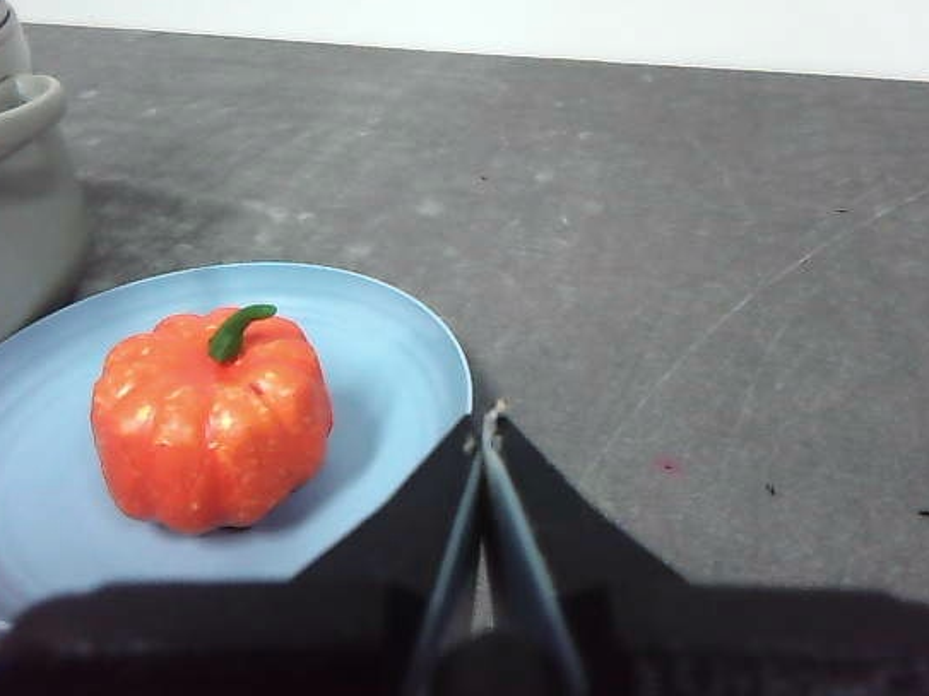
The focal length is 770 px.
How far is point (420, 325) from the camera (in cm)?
34.0
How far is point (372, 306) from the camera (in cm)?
35.7
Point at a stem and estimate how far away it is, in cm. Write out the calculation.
Location: (224, 346)
Endpoints: (212, 358), (261, 305)
Span in the image = sqrt((261 - 212)**2 + (358 - 305)**2) = 72 px
True span ~ 2.3 cm
Distance = focal length * true span / span in the image = 770 * 2.3 / 72 = 24.6 cm
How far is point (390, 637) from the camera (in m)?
0.057
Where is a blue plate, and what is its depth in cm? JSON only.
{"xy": [23, 525], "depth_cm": 26.6}
